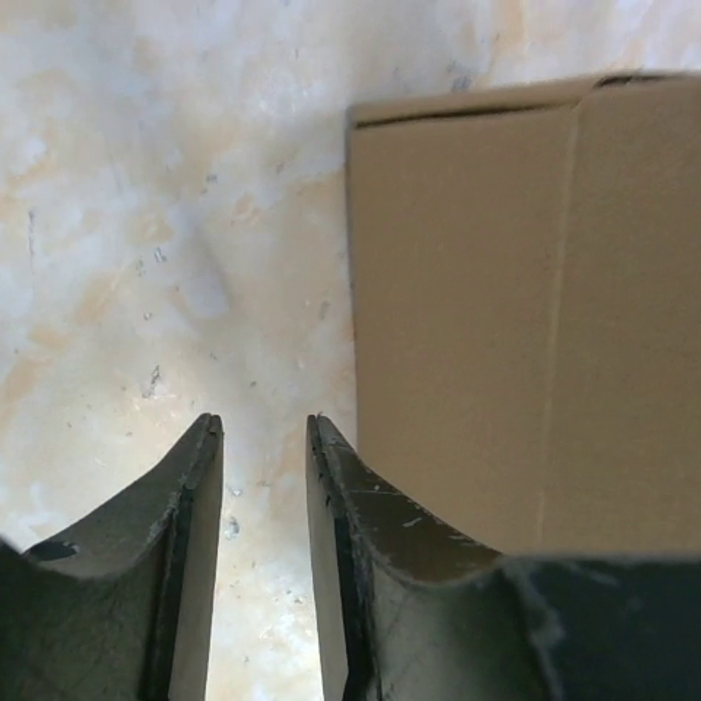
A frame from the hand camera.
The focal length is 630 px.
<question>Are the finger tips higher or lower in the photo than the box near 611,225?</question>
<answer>lower</answer>
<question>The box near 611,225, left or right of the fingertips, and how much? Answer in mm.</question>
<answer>65 mm right</answer>
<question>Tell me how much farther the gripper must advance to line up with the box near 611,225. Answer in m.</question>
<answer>0.01 m</answer>
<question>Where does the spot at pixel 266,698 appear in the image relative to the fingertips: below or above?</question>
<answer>below</answer>
